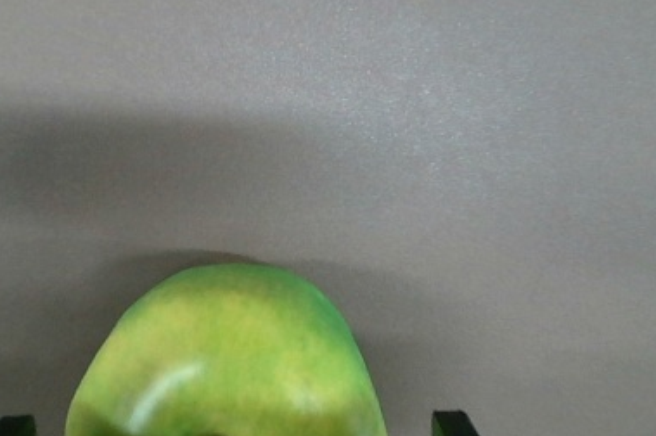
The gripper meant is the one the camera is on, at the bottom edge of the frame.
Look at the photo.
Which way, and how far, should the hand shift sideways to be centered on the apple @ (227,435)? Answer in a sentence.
Laterally, the apple @ (227,435) lies away from the gripper tips by 0.1 cm to the left.
